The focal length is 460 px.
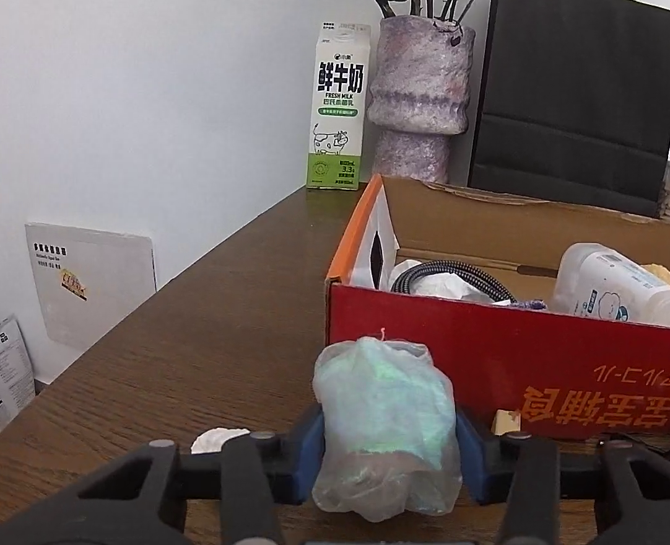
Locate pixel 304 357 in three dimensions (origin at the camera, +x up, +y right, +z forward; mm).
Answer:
(-49, -18, 264)

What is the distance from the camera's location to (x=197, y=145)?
0.774 meters

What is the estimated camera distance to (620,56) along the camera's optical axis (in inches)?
17.78

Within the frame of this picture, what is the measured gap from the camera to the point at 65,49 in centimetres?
76.9

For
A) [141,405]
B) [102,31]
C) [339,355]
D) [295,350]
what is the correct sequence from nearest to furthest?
[339,355] → [141,405] → [295,350] → [102,31]

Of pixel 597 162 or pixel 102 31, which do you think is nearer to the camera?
pixel 597 162

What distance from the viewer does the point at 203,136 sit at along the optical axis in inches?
30.06

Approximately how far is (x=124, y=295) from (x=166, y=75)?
0.471 m

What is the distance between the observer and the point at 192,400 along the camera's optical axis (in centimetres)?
22.2

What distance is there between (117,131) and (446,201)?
70.7 cm

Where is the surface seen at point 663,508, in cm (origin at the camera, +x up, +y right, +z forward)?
(-3.9, 5.3, 5.4)

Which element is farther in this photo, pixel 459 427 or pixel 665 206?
pixel 665 206

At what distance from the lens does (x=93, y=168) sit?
85.3cm

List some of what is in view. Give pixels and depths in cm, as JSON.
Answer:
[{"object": "red cardboard box", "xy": [612, 376], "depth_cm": 17.3}, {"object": "black paper bag", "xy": [575, 90], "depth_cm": 48.7}, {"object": "milk carton", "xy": [337, 109], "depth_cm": 59.1}]

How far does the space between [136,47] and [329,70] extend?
16.83 inches

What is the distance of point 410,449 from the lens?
122mm

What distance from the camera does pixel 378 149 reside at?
0.606 m

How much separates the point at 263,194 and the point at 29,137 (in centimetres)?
63.2
